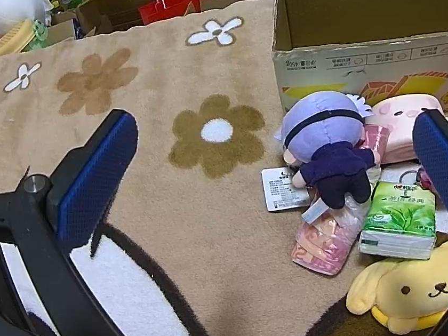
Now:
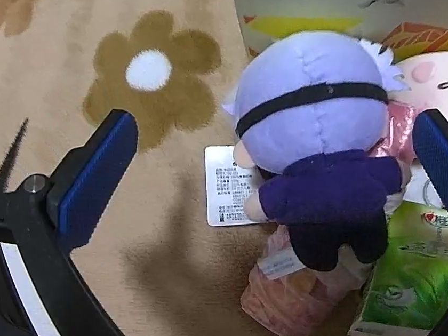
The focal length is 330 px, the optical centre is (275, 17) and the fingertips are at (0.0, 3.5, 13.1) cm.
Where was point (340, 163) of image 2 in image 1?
[338, 148]
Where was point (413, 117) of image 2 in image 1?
[381, 132]
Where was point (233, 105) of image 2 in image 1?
[280, 134]
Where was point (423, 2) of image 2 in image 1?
[376, 70]
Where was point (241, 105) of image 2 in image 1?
[285, 131]
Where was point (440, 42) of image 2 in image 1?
[394, 91]
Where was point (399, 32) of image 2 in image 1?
[368, 88]
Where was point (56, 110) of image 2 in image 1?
[147, 161]
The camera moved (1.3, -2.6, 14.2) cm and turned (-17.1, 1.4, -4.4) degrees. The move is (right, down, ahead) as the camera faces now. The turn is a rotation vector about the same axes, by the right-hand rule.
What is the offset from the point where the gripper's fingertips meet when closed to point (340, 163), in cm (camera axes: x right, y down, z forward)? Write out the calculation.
In image 1: (338, 148)
Lens distortion: noticeable, but triangulation still works here
With the camera's turn undone = (338, 148) rotated by (17.1, -1.4, 4.4) degrees = (320, 47)
Shift in y = 47 − 163 = -116 px
Pixels from centre = 47 − 17 = 30 px
Depth = (focal length × move down − pixels from centre × move ahead) ÷ shift = (330 × (-2.6) − 30 × 14.2) ÷ (-116) = (-858 − 426) ÷ (-116) = -1284 ÷ (-116) = 11.1 cm
Right of the camera ≈ 2.3 cm
Down from the camera ≈ 5.3 cm
Offset = (right, down, depth) − fingertips = (2.3, 5.3, 11.1) − (0.0, 3.5, 13.1) = (2.3, 1.8, -2.0) cm
Is that point where the fingertips would close? maybe
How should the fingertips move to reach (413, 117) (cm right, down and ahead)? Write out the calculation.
In image 1: (381, 132)
Lens distortion: too large to triangulate
Depth ≈ 14.7 cm
Right of the camera ≈ 6.7 cm
Down from the camera ≈ 4.9 cm
Offset = (right, down, depth) − fingertips = (6.7, 4.9, 14.7) − (0.0, 3.5, 13.1) = (6.7, 1.4, 1.6) cm
Is that point where the fingertips would close? no
